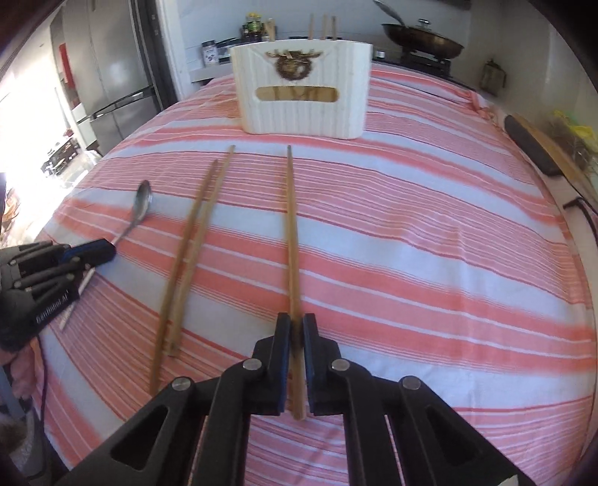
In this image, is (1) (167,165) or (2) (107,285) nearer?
(2) (107,285)

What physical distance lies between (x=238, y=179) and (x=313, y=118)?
11.6 cm

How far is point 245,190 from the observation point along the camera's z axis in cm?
19.8

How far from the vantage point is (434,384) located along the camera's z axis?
10.0 centimetres

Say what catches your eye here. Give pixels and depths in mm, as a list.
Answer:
- striped tabletop (429, 243): 155 mm
- white holder (302, 93): 206 mm

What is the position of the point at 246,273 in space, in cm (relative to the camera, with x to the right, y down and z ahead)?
(-3.2, 1.0, 14.8)

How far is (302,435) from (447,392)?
8.6cm

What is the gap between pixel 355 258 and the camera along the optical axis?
0.15 meters

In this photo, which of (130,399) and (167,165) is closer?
(130,399)

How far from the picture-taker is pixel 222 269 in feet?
0.49

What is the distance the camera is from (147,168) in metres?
0.25

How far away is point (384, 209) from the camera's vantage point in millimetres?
176

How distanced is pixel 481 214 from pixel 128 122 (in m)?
1.37

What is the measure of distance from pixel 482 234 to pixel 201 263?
23.9 cm

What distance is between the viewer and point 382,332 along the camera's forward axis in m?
0.12

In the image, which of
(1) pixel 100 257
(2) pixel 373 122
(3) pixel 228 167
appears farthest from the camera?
(2) pixel 373 122

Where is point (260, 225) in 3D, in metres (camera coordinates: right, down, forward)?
(-0.026, -0.025, 0.172)

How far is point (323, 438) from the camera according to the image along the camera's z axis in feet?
0.29
